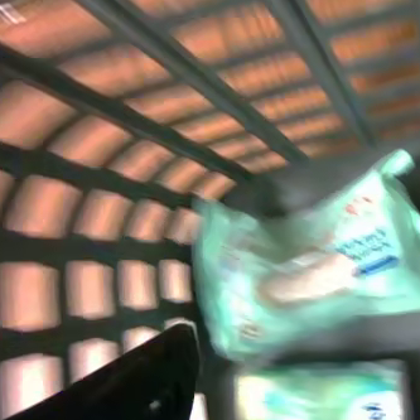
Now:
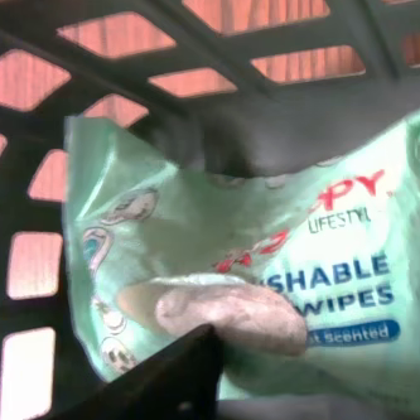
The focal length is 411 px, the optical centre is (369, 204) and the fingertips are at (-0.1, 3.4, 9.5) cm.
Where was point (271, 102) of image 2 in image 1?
[300, 168]
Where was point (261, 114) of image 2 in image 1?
[292, 175]
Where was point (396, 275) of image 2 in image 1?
[390, 235]
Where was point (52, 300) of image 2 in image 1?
[186, 304]
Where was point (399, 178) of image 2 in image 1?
[381, 194]
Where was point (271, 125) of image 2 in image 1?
[300, 181]
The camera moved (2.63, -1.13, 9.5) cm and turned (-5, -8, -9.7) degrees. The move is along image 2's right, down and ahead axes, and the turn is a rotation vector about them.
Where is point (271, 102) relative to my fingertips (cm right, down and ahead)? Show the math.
Same point in image 1: (300, 168)
Lens distortion: small
Corrected for the turn = (300, 168) rotated by (5, 8, 9.7) degrees = (367, 126)
Parallax in x = 367 − 271 = 96 px
Pixels from centre = 367 − 369 = -2 px
Depth = (focal length × move right − pixels from centre × move ahead) / parallax = (411 × 2.63 − (-2) × 9.5) / 96 = (1080.93 − (-19)) / 96 = 1099.93 / 96 = 11.5 cm
Right of the camera = (x − centre x) × depth / focal length = (271 − 369) × 11.5 / 411 = -2.7 cm
Down from the camera = (y − centre y) × depth / focal length = (102 − 204) × 11.5 / 411 = -2.9 cm
From the fingertips = (right, down, depth) − fingertips = (-2.7, -2.9, 11.5) − (-0.1, 3.4, 9.5) = (-2.6, -6.3, 2.0) cm
Would the fingertips close on that exact spot? no
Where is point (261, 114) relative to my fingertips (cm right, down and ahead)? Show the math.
Same point in image 1: (292, 175)
Lens distortion: small
Corrected for the turn = (292, 175) rotated by (5, 8, 9.7) degrees = (358, 132)
Parallax in x = 358 − 261 = 97 px
Pixels from centre = 358 − 369 = -11 px
Depth = (focal length × move right − pixels from centre × move ahead) / parallax = (411 × 2.63 − (-11) × 9.5) / 97 = (1080.93 − (-104.5)) / 97 = 1185.43 / 97 = 12.2 cm
Right of the camera = (x − centre x) × depth / focal length = (261 − 369) × 12.2 / 411 = -3.2 cm
Down from the camera = (y − centre y) × depth / focal length = (114 − 204) × 12.2 / 411 = -2.7 cm
From the fingertips = (right, down, depth) − fingertips = (-3.2, -2.7, 12.2) − (-0.1, 3.4, 9.5) = (-3.1, -6.1, 2.7) cm
Would the fingertips close on that exact spot? no
